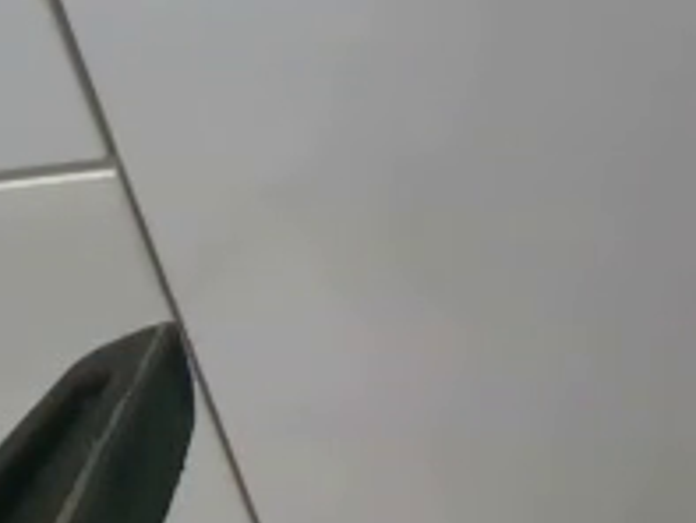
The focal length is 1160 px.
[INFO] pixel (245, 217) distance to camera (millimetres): 302
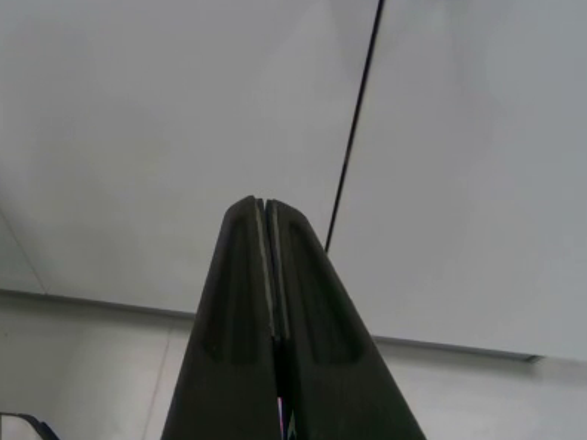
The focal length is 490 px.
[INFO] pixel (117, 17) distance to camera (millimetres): 347
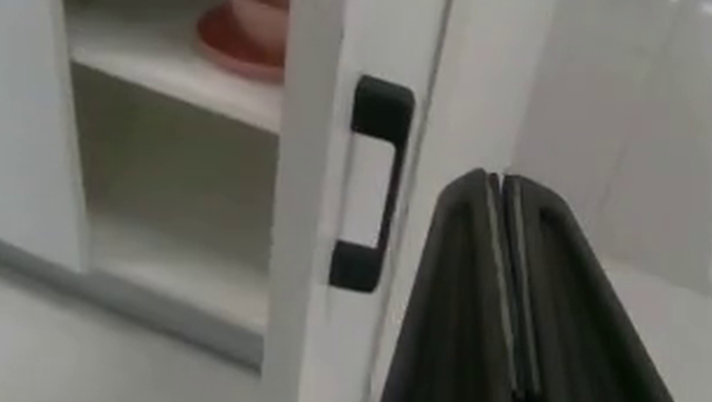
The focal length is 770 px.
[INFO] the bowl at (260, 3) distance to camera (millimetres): 816
